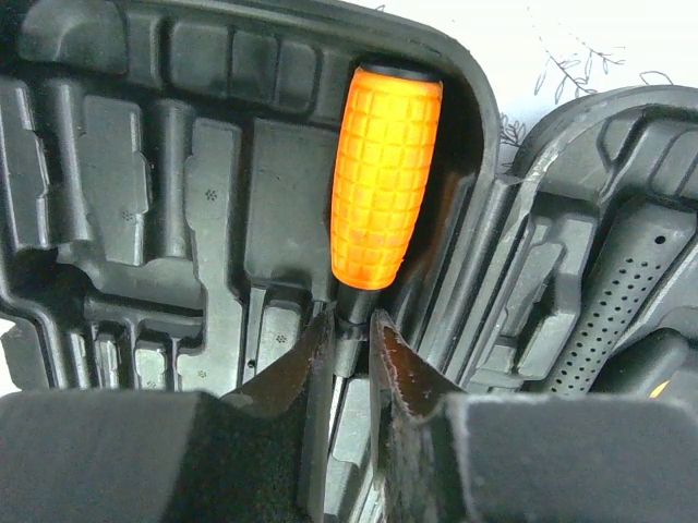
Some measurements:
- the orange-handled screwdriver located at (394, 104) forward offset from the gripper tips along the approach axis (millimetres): 15
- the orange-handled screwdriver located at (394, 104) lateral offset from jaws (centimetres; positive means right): 1.1
